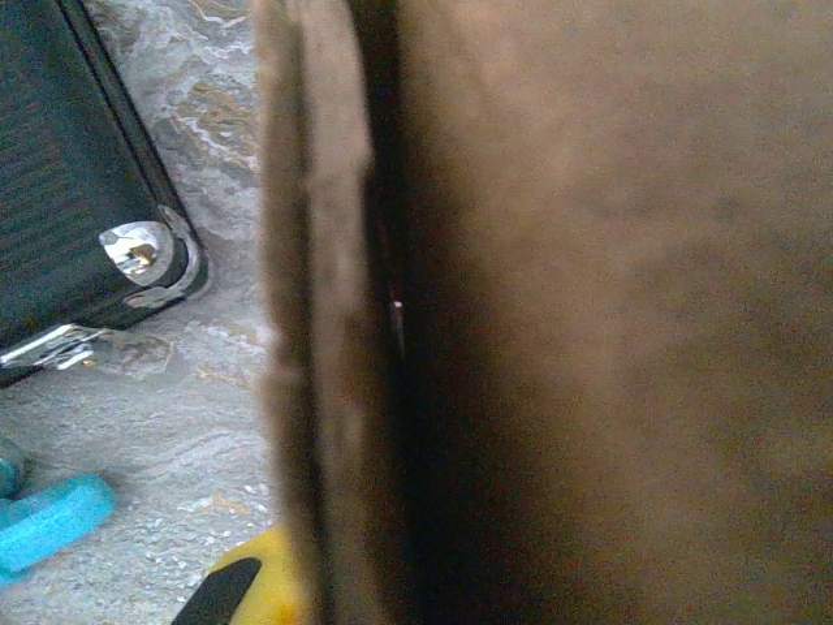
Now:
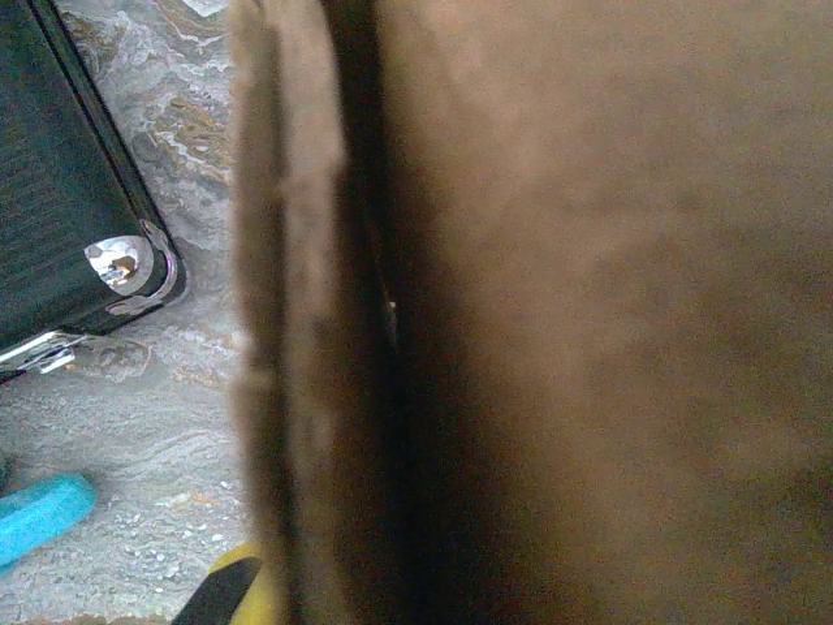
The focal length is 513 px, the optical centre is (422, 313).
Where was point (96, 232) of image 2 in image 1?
[113, 218]
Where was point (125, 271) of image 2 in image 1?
[143, 260]
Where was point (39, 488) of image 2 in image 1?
[59, 490]
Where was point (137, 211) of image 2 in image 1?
[157, 199]
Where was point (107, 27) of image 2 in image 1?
[129, 10]
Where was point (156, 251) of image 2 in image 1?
[177, 240]
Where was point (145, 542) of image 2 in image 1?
[166, 548]
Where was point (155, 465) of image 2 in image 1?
[177, 467]
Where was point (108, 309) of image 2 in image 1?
[126, 301]
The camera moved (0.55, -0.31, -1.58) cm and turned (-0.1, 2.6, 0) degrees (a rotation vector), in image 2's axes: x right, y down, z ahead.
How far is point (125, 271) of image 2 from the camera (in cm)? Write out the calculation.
Match in image 1: (143, 260)
Lens distortion: small
Without the rotation = (143, 260) rotated by (0.1, -2.6, 0) degrees = (112, 258)
Parallax in x = 112 - 125 = -13 px
Pixels from centre = 112 - 422 = -310 px
Depth = (focal length * move right - pixels from centre * move ahead) / parallax = (513 * 0.55 - (-310) * (-1.58)) / (-13) = (282.15 - 489.8) / (-13) = -207.65 / (-13) = 16.0 cm
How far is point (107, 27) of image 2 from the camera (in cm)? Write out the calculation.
Match in image 1: (129, 10)
Lens distortion: small
Without the rotation = (129, 10) rotated by (0.1, -2.6, 0) degrees = (97, 0)
Parallax in y = 0 - 27 = -27 px
Pixels from centre = 0 - 313 = -313 px
Depth = (focal length * move down - pixels from centre * move ahead) / parallax = (513 * (-0.31) - (-313) * (-1.58)) / (-27) = (-159.03 - 494.54) / (-27) = -653.57 / (-27) = 24.2 cm
